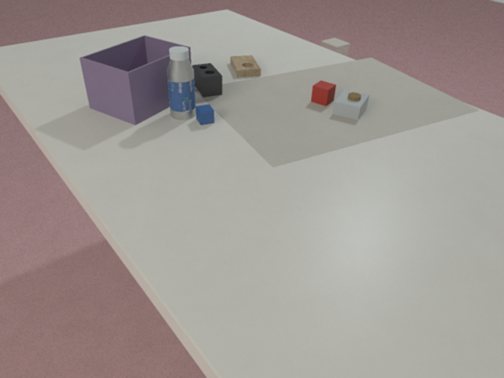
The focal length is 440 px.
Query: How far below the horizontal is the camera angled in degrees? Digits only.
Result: 36
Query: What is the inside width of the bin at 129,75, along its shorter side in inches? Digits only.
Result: 4
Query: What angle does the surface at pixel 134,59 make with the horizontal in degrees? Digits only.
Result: 90
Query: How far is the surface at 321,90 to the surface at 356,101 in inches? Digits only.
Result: 3
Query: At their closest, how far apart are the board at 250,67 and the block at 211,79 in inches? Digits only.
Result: 2
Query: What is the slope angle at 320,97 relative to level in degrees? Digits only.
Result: 90
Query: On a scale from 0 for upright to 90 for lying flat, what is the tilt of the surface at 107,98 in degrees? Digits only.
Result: 0
